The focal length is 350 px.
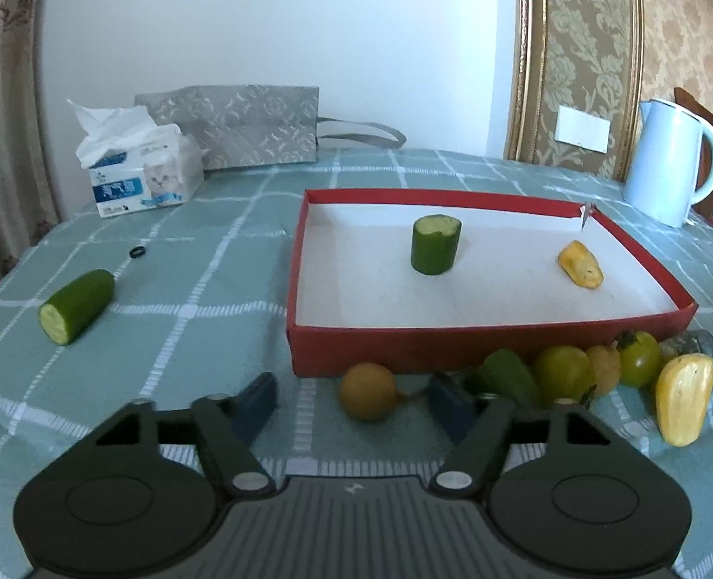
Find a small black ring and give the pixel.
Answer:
(137,252)

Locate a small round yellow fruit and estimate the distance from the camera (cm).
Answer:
(368, 391), 14.6 cm

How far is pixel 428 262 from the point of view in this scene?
0.811 ft

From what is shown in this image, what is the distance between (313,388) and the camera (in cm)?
16.9

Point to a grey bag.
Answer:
(245, 124)

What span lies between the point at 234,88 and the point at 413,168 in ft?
0.964

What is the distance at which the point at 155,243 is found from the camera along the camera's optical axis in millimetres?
294

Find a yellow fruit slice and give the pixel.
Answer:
(684,405)

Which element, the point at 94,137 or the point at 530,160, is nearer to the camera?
the point at 94,137

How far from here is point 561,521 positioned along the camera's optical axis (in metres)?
0.041

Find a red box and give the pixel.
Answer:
(491, 347)

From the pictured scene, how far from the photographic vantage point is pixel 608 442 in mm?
64

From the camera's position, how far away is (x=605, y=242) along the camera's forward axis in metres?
0.306

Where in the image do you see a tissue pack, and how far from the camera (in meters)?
(141,173), 0.336 meters

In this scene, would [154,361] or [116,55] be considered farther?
[116,55]

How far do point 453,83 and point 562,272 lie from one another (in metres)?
0.635

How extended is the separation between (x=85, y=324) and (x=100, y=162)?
25.6cm

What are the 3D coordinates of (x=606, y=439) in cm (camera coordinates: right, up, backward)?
(6.4, -3.8, -6.5)

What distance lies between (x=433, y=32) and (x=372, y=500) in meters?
0.864

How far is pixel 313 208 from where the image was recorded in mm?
311

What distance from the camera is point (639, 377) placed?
15.1cm

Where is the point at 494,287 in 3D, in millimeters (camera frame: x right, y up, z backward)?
(103, 2, -245)

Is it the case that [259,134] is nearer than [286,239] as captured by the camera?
No
